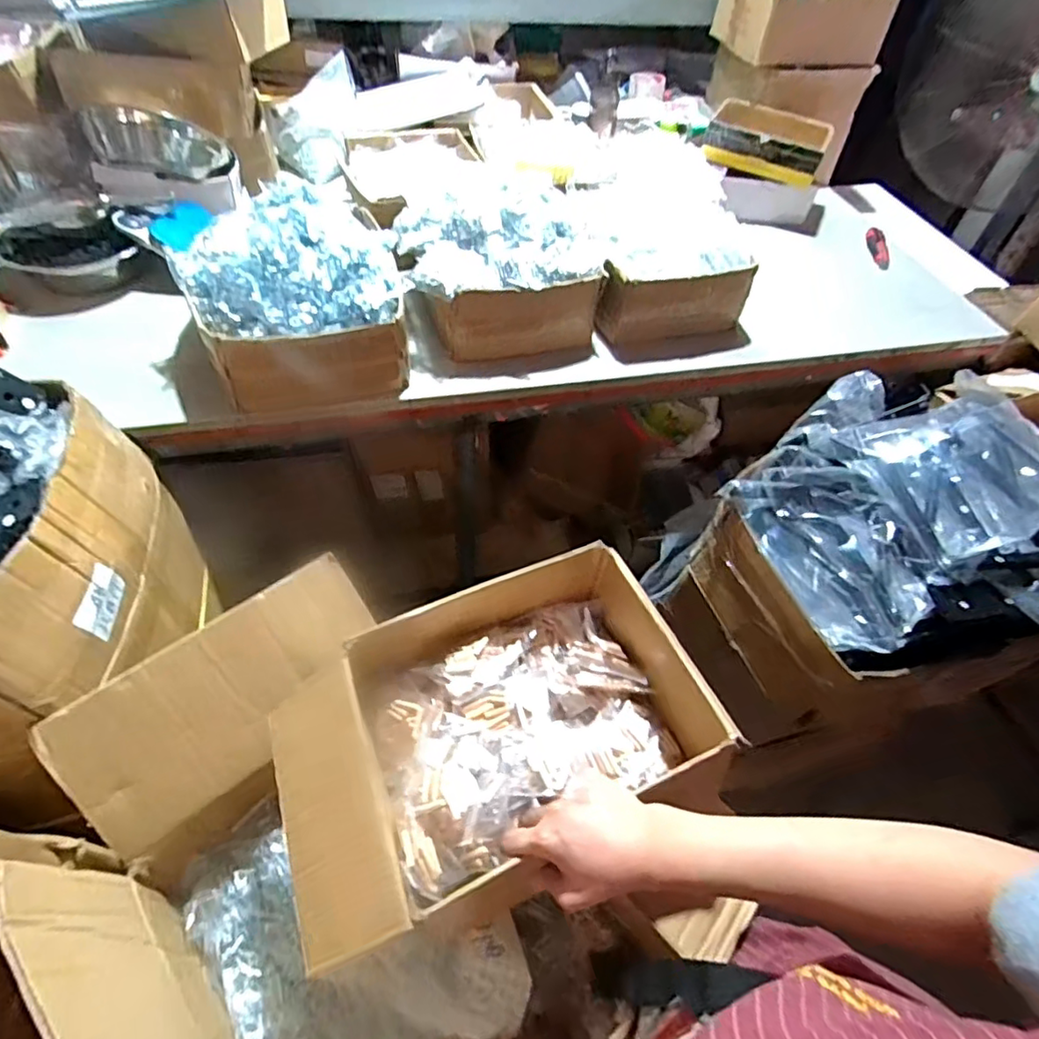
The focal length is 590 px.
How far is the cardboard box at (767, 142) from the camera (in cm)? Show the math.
Endpoints: (706, 128), (822, 159)
True size ~ 26.6 cm
Apparent size = sqrt((822 - 706)**2 + (159 - 128)**2) = 120 px
Distance = focal length * true size / apparent size = 590 * 26.6 / 120 = 130.8 cm
